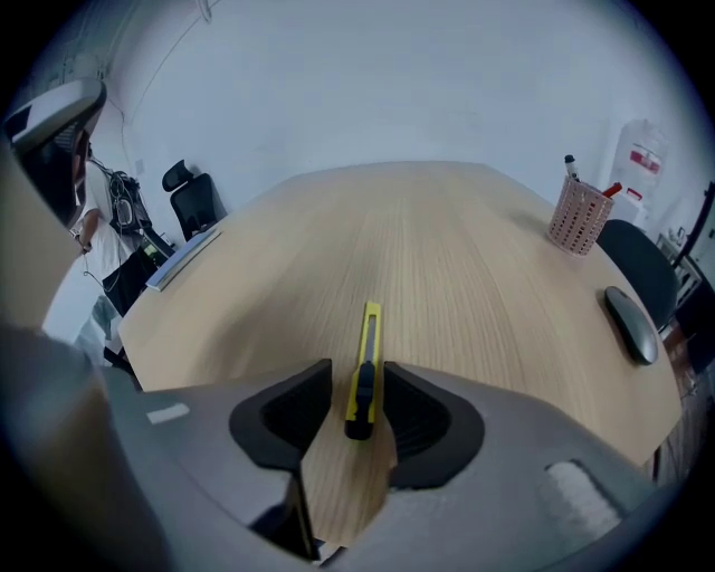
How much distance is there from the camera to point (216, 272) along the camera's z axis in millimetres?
216

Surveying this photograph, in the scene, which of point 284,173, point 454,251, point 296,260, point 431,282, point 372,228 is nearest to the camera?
point 431,282

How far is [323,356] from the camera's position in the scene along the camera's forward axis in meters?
0.111

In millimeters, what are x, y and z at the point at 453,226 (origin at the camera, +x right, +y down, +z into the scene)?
(130, -76, 210)

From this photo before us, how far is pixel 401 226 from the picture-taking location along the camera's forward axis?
0.224 m

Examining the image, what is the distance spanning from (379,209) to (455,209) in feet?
0.424

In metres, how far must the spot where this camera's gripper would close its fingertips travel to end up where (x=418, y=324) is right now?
0.056

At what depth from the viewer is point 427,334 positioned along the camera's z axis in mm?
112

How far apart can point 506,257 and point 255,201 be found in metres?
0.690

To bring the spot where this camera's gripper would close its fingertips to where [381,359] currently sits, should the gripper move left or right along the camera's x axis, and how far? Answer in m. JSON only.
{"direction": "right", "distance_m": 0.022}

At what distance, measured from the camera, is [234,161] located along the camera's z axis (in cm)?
76.3

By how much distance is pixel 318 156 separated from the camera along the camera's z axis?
727 millimetres

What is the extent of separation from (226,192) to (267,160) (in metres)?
0.456

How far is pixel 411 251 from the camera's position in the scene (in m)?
0.181

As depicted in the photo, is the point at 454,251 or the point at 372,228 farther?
the point at 372,228

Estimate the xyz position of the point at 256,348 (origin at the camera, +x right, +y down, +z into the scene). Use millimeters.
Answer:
(-84, 55, 120)

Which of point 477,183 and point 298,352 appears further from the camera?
point 477,183

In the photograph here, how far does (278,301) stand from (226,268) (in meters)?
0.143

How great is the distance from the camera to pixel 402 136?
0.599 meters

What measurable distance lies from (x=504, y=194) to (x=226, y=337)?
54.5 cm

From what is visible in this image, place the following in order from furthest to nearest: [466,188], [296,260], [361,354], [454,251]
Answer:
1. [466,188]
2. [296,260]
3. [454,251]
4. [361,354]

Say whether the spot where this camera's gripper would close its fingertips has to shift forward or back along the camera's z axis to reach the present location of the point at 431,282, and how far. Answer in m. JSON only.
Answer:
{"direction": "forward", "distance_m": 0.040}

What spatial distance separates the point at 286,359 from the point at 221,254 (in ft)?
0.873

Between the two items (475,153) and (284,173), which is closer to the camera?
(475,153)

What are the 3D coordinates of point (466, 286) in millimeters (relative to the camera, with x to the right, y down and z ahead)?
(96, 5, 137)

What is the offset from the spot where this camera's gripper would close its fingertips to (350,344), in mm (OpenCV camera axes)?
(1, -8, 9)

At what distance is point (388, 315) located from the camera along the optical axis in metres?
0.129
